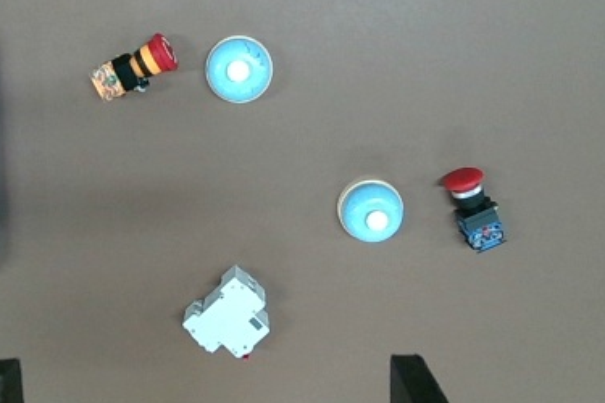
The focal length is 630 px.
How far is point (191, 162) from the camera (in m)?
0.62
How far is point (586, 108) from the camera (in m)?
0.61
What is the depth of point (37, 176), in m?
0.62
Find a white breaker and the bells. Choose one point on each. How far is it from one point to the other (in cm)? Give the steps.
White breaker: pixel (229, 315), depth ≈ 61.2 cm
Bells: pixel (242, 68), depth ≈ 56.8 cm
Gap across the image ≈ 23.7 cm
Depth gap = 61.2 − 56.8 = 4.4 cm
Distance = √(gap across the image² + depth gap²) = √(23.7² + 4.4²) = 24.1 cm
